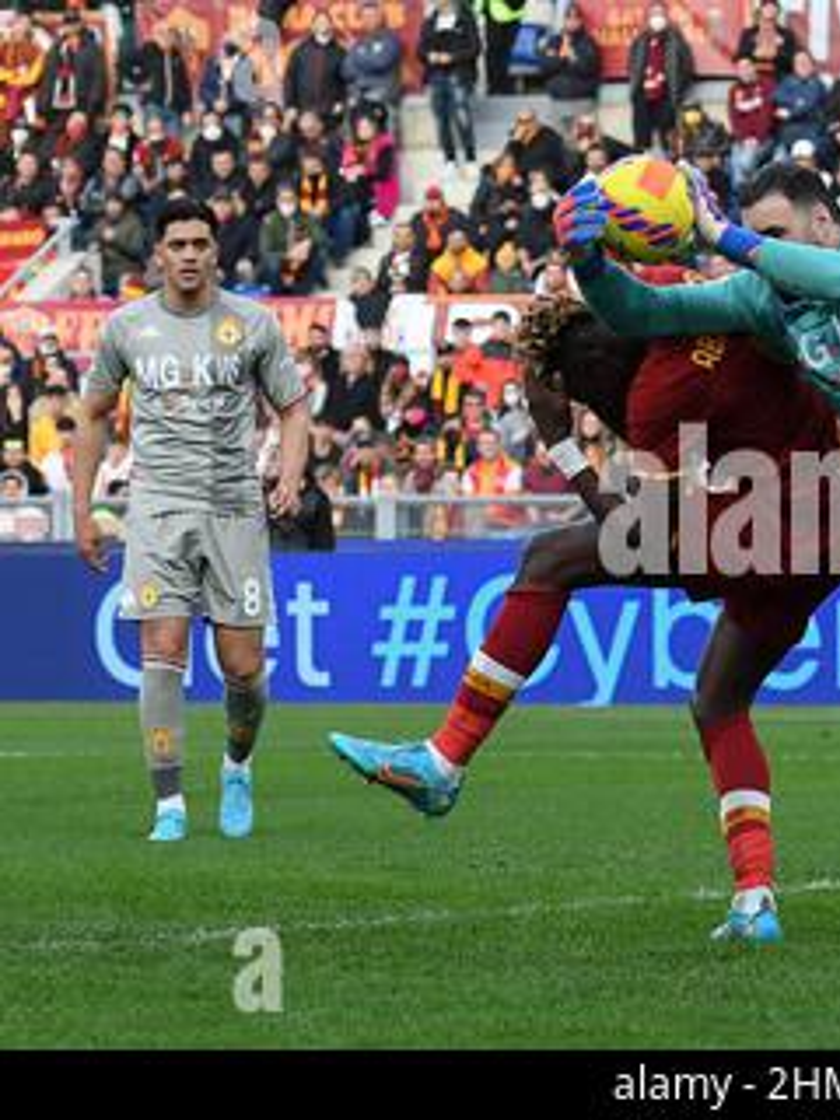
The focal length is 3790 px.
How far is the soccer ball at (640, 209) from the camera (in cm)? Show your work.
Edge pixels: (646, 154), (646, 264)
True span ≈ 29.4 cm
Apparent span = 264 − 154 = 110 px
Depth = focal length × true span / apparent span = 3790 × 29.4 / 110 = 1013.0 cm
